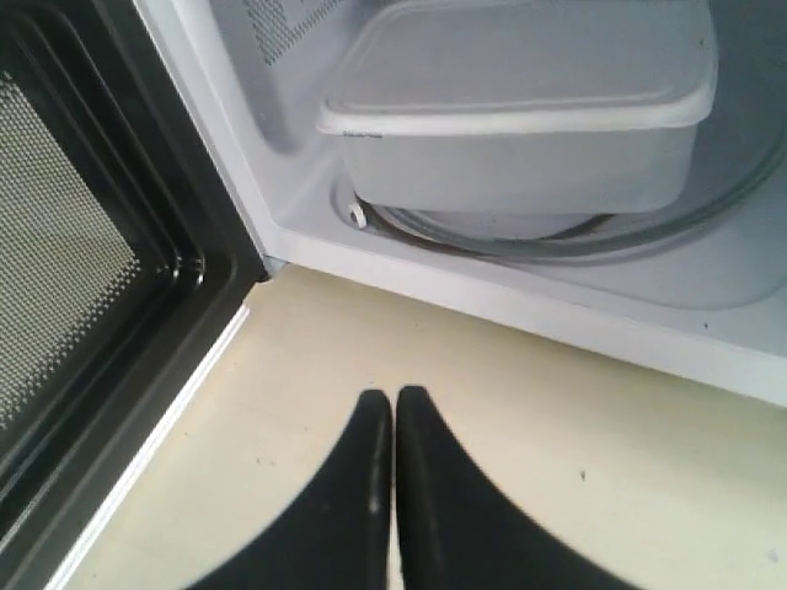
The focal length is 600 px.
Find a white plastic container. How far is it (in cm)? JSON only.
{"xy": [547, 107], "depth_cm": 29.1}
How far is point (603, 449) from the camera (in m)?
0.29
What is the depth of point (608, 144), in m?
0.28
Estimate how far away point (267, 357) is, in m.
0.36
